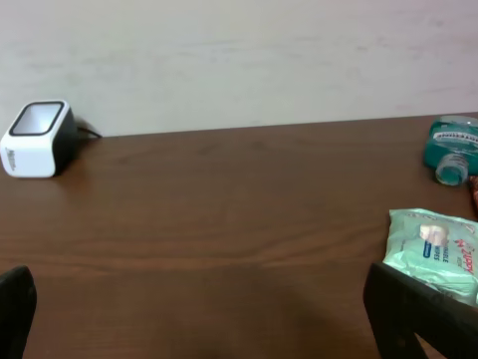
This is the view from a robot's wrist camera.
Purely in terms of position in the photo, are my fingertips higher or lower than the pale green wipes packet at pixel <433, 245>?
lower
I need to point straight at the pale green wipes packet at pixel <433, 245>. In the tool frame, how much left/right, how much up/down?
20.7 cm to the right, then 9.9 cm down
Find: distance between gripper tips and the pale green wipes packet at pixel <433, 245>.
28.0 cm
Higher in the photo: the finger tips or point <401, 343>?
the finger tips
